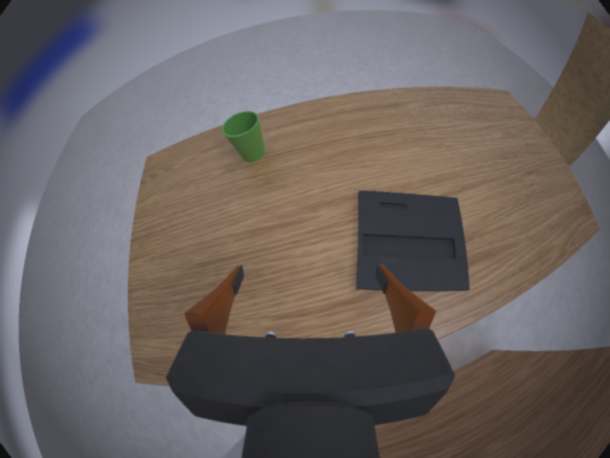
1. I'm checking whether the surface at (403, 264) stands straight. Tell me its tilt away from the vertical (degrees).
around 90 degrees
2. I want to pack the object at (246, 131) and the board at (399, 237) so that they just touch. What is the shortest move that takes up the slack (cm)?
around 19.2 cm
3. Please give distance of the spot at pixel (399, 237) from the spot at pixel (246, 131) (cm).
around 33.2 cm
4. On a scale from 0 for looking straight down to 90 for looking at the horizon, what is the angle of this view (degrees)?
around 25 degrees
